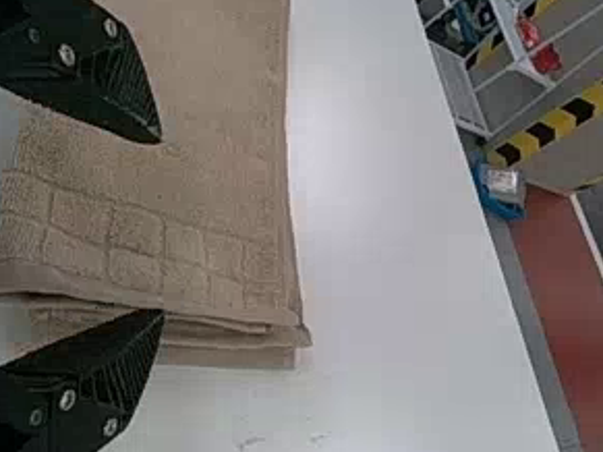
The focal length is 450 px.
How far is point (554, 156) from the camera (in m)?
2.35
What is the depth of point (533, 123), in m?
2.21
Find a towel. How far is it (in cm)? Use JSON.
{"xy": [135, 227], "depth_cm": 27.0}
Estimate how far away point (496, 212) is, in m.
2.19
